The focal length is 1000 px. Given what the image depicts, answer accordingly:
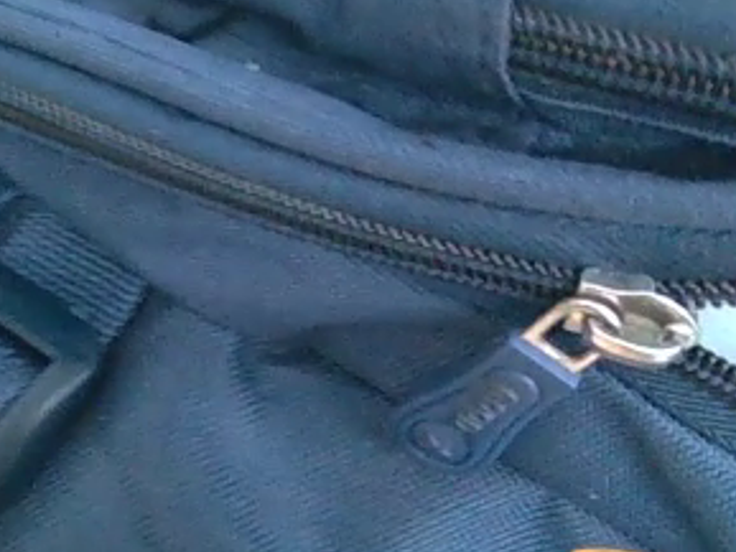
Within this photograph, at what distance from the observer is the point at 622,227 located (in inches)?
4.38

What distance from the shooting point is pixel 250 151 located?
0.12m

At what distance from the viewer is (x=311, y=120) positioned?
0.12 meters

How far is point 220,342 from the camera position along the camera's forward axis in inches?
5.62

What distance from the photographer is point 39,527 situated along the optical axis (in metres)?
0.14

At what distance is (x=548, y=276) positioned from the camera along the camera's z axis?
0.12 metres

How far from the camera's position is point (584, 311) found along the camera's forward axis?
115 millimetres

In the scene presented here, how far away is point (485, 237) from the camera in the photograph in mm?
116

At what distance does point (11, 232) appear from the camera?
0.466ft

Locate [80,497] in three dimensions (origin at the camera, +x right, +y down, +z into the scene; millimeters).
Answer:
(-41, 31, 140)
